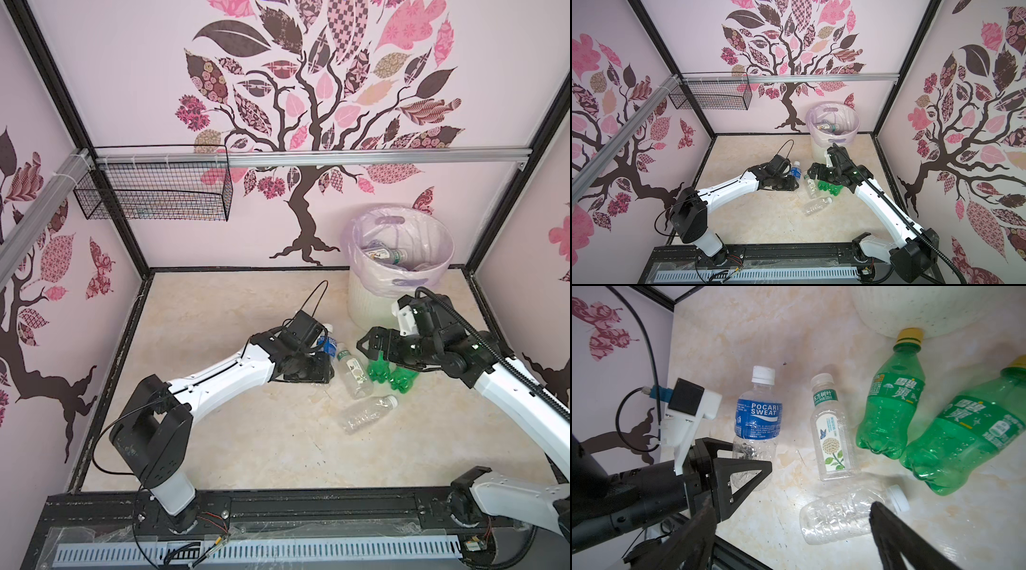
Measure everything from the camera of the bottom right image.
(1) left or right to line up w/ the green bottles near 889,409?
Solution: The answer is right.
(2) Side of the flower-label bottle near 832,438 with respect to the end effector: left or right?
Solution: Pretty sure it's right.
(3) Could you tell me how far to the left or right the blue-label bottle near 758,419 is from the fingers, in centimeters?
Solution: It comes to 3.9 centimeters to the left.
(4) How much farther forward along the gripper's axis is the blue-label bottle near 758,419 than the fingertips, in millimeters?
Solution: Approximately 115 millimeters.
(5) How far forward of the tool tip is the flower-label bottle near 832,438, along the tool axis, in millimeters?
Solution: Around 133 millimeters forward.
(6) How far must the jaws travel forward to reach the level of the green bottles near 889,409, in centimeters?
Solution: Around 12.2 centimeters forward.
